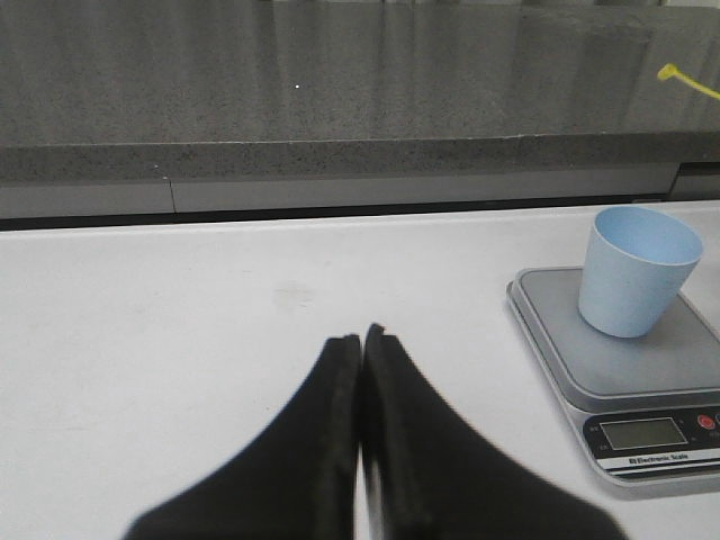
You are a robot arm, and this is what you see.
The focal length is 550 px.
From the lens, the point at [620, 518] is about 349 millimeters away.
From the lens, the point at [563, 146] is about 610 millimeters away.
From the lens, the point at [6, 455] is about 371 millimeters away.
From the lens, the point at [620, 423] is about 388 millimeters away.
